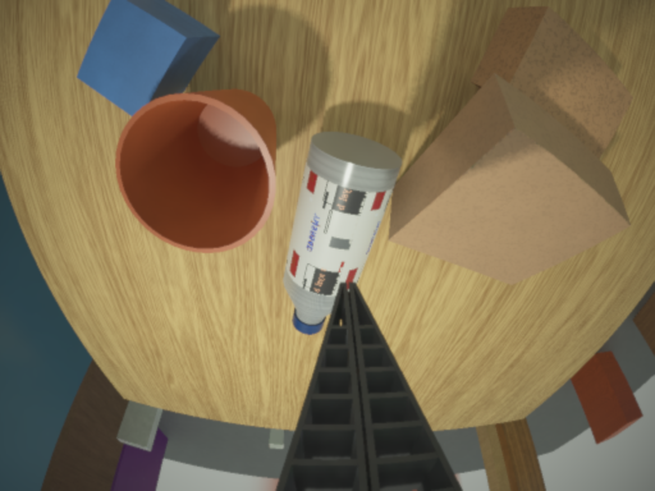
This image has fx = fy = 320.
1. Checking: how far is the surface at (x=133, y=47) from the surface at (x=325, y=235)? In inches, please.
6.3
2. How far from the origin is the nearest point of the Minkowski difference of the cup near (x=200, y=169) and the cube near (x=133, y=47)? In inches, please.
0.4
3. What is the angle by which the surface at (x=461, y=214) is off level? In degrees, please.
27
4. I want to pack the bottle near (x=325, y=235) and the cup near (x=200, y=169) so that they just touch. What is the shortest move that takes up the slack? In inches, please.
0.8
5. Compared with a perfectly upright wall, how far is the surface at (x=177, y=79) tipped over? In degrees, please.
0
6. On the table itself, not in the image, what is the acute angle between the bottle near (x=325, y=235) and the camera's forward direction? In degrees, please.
12
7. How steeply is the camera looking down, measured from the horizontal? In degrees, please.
53
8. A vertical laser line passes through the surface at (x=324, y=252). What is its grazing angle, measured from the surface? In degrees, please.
77
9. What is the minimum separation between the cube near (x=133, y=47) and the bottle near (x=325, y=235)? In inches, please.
3.6
